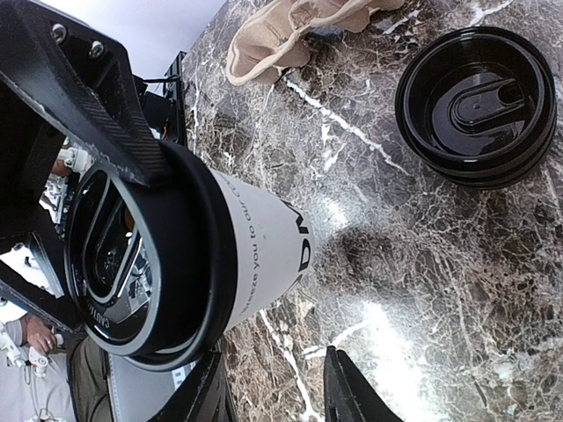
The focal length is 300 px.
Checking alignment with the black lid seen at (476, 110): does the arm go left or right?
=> right
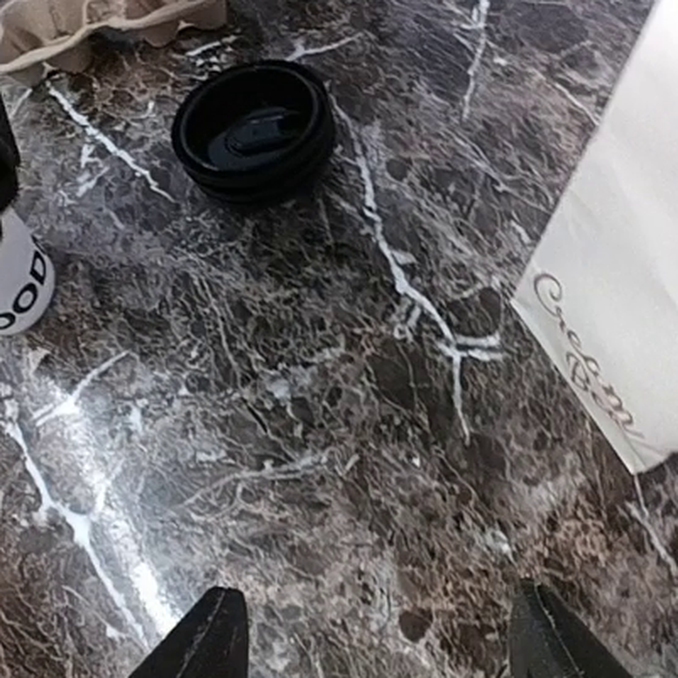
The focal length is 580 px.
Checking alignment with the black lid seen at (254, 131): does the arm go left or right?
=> left
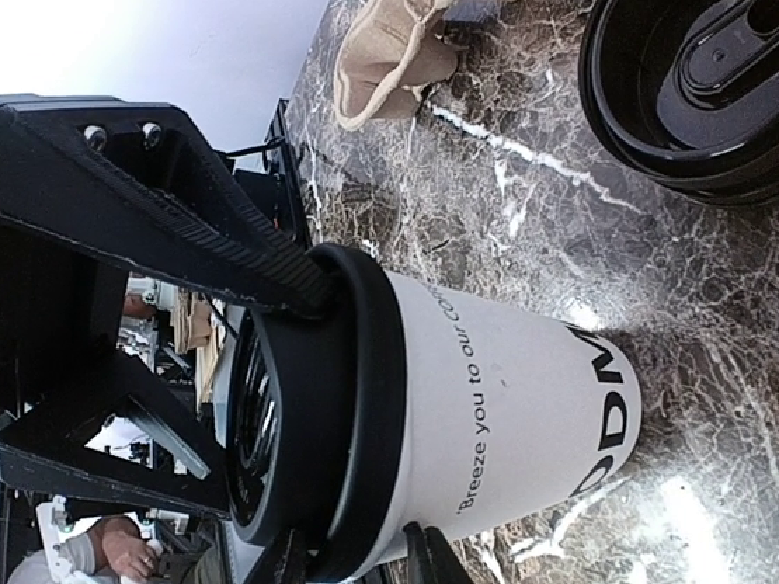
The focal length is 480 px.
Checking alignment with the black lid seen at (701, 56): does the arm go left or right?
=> right
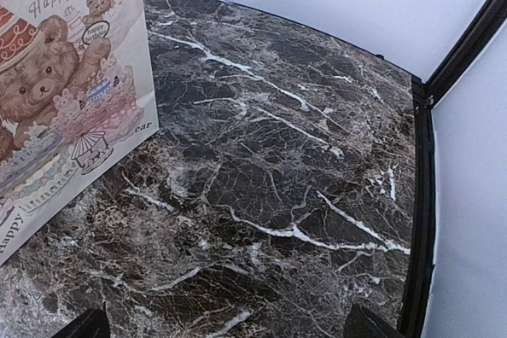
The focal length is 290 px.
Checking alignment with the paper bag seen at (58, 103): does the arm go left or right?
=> left
